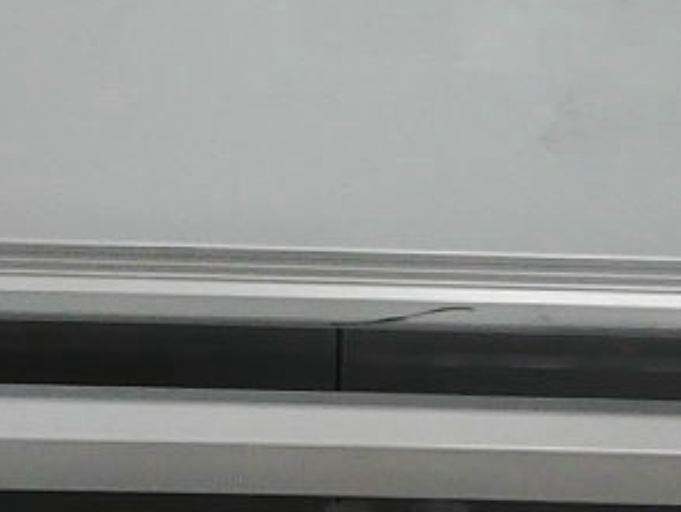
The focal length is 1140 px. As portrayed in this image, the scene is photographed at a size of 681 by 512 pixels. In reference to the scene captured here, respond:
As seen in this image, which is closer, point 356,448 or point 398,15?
point 398,15

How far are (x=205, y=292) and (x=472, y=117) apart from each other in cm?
6.9

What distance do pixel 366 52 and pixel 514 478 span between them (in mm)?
111

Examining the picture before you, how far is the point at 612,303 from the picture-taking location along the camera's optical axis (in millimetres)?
244

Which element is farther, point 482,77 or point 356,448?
point 356,448

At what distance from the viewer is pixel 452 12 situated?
0.206 metres

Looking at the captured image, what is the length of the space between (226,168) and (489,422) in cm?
8.9

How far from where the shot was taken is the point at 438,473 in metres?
0.266

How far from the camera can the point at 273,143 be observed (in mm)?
222

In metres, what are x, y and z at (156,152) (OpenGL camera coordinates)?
(-0.035, 0.020, -0.224)

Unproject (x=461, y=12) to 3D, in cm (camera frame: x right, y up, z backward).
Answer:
(2.2, 4.4, -20.6)

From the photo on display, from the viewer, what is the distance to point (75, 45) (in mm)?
211

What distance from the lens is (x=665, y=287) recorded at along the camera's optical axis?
24.2 cm

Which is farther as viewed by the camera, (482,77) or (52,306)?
(52,306)

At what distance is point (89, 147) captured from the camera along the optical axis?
22.4 centimetres

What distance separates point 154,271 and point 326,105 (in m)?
0.054

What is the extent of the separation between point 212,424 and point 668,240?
0.109m

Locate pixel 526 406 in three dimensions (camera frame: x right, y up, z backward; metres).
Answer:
(0.044, -0.036, -0.270)

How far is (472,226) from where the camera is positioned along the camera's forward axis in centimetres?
23.3

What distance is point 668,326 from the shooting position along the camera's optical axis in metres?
0.248

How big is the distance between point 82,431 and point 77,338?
0.075ft
